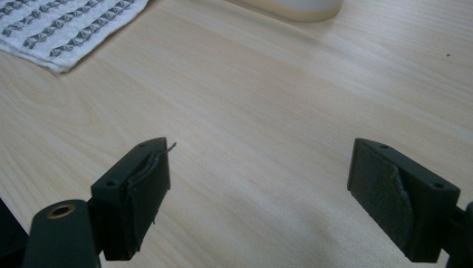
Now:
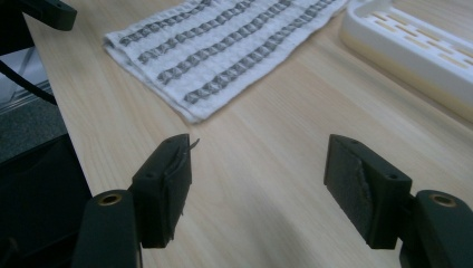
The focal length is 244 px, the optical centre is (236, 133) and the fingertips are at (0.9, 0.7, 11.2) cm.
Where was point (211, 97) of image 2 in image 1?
[75, 48]
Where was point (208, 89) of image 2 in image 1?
[74, 44]
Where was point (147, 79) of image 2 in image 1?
[14, 49]
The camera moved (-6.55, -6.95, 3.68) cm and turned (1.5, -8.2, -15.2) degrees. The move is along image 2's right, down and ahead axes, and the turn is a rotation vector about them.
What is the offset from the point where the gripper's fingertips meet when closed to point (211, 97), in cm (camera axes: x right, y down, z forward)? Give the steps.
In image 1: (75, 48)
Lens distortion: small
Corrected for the turn = (75, 48) rotated by (-1.5, 8.2, 15.2) degrees = (146, 29)
Parallax in y = 29 - 97 = -68 px
Pixels from centre = 29 - 133 = -104 px
Depth = (focal length * move down - pixels from centre * move ahead) / parallax = (244 * (-6.95) - (-104) * 3.68) / (-68) = (-1695.8 - (-382.72)) / (-68) = -1313.08 / (-68) = 19.3 cm
Right of the camera = (x - centre x) * depth / focal length = (211 - 236) * 19.3 / 244 = -2.0 cm
Down from the camera = (y - centre y) * depth / focal length = (97 - 133) * 19.3 / 244 = -2.8 cm
Offset = (right, down, depth) - fingertips = (-2.0, -2.8, 19.3) - (0.9, 0.7, 11.2) = (-2.9, -3.5, 8.1) cm
Would the fingertips close on that exact spot? no
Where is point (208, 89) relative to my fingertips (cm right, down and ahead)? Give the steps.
In image 1: (74, 44)
Lens distortion: small
Corrected for the turn = (74, 44) rotated by (-1.5, 8.2, 15.2) degrees = (146, 25)
Parallax in y = 25 - 89 = -64 px
Pixels from centre = 25 - 133 = -108 px
Depth = (focal length * move down - pixels from centre * move ahead) / parallax = (244 * (-6.95) - (-108) * 3.68) / (-64) = (-1695.8 - (-397.44)) / (-64) = -1298.36 / (-64) = 20.3 cm
Right of the camera = (x - centre x) * depth / focal length = (208 - 236) * 20.3 / 244 = -2.3 cm
Down from the camera = (y - centre y) * depth / focal length = (89 - 133) * 20.3 / 244 = -3.7 cm
Offset = (right, down, depth) - fingertips = (-2.3, -3.7, 20.3) - (0.9, 0.7, 11.2) = (-3.2, -4.4, 9.1) cm
Would the fingertips close on that exact spot? no
